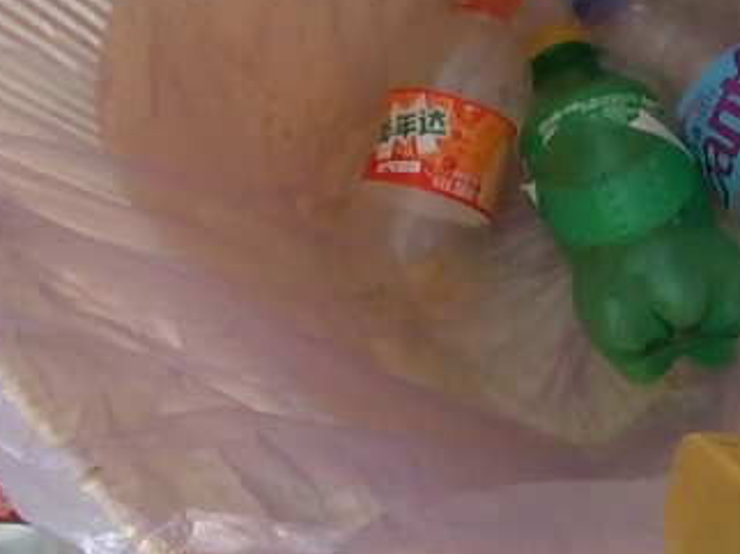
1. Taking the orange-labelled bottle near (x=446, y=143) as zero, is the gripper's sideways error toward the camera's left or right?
left
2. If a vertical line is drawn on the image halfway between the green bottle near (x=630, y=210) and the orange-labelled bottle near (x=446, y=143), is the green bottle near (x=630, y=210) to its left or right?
right
